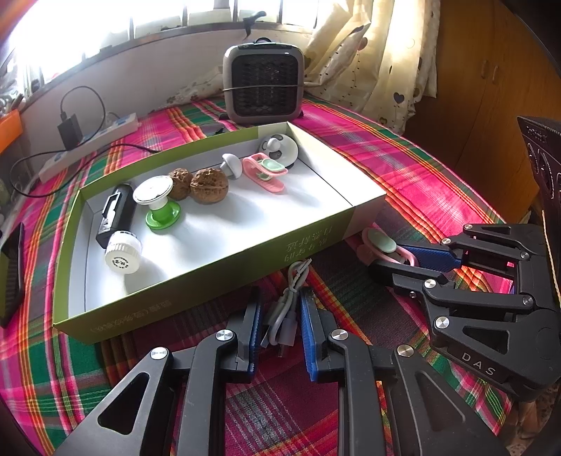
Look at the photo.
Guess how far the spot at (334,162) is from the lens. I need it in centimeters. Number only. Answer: 18.3
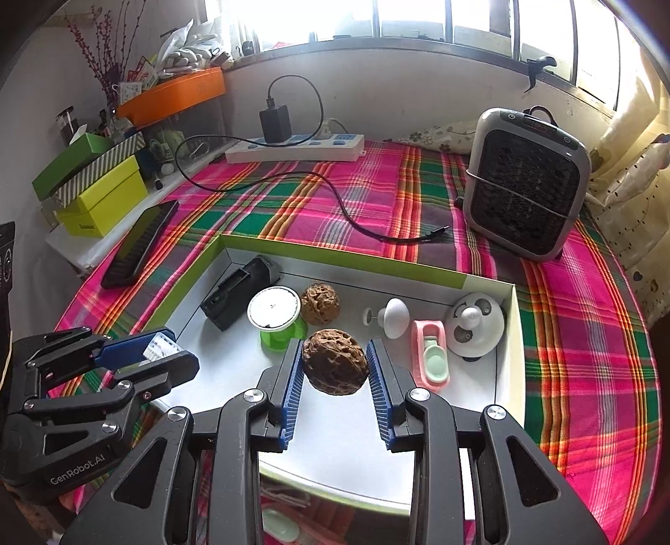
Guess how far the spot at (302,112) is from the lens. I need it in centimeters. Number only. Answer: 47.8
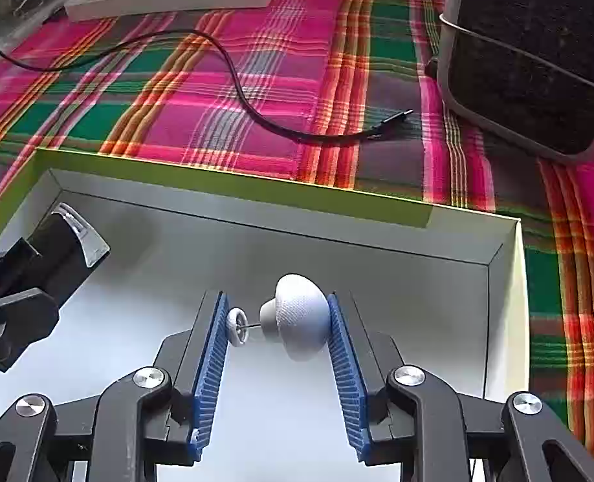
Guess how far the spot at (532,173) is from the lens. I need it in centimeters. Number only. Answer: 20.2
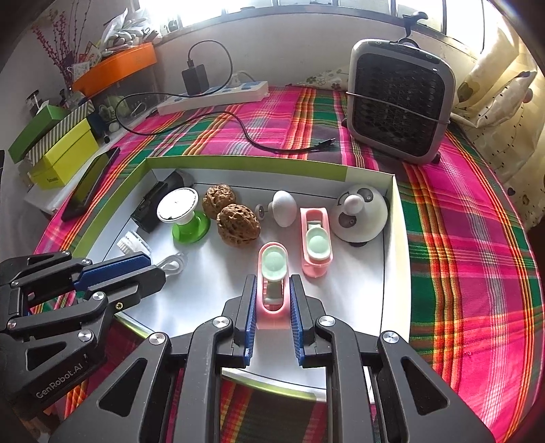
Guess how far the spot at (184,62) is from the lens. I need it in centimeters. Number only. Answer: 42.2
